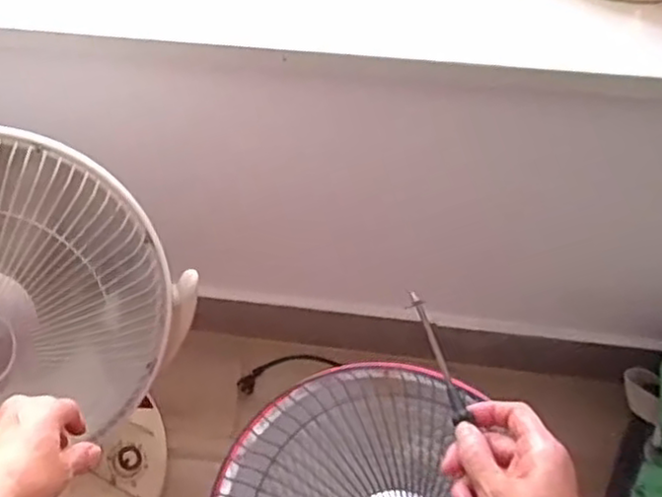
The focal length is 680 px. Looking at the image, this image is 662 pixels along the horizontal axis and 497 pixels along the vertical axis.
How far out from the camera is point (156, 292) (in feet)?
2.372

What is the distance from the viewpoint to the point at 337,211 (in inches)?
36.38

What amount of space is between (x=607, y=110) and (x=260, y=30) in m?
0.463

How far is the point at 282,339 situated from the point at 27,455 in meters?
0.701

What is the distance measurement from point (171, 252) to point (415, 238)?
33.6cm

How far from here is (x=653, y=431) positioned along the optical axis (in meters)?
0.918

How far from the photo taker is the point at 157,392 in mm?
1024

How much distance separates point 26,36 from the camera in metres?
0.744

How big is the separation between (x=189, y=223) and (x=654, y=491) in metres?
0.605

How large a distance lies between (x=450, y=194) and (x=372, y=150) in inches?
5.07

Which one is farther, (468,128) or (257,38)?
(257,38)

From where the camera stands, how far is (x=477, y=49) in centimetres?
94.0

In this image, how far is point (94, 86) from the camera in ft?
2.579

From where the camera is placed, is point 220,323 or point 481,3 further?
point 220,323

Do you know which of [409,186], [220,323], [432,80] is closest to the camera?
[432,80]

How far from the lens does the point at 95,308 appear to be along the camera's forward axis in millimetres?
672

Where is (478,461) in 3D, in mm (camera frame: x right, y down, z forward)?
(93, 136, 496)

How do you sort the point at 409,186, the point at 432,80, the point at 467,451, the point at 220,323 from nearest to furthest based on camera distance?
1. the point at 467,451
2. the point at 432,80
3. the point at 409,186
4. the point at 220,323

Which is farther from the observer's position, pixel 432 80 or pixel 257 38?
pixel 257 38

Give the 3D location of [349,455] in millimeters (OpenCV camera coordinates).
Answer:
(11, 176, 637)

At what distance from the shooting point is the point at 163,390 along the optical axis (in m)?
1.026

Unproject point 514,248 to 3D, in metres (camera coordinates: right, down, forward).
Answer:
(0.245, -0.007, 0.999)

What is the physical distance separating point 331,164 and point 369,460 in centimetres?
37.9
